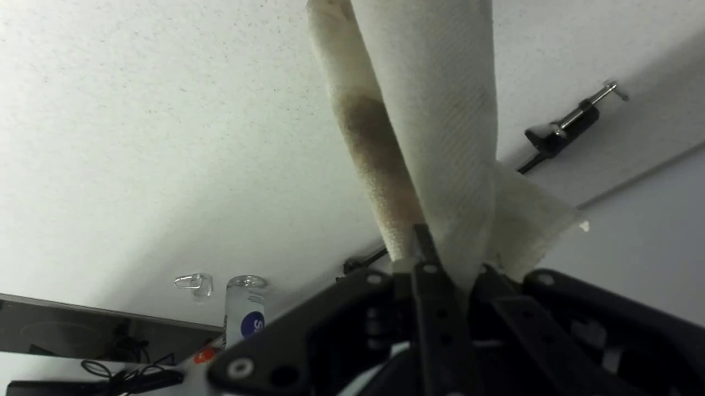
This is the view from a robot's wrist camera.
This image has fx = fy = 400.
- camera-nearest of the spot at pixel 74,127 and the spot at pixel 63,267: The spot at pixel 74,127
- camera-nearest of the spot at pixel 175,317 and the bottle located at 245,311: The bottle located at 245,311
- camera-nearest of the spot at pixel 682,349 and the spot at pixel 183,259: The spot at pixel 682,349
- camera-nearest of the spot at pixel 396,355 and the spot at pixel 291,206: The spot at pixel 396,355
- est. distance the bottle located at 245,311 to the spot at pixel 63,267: 30.8 cm
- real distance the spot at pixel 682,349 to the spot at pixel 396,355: 6.4 cm
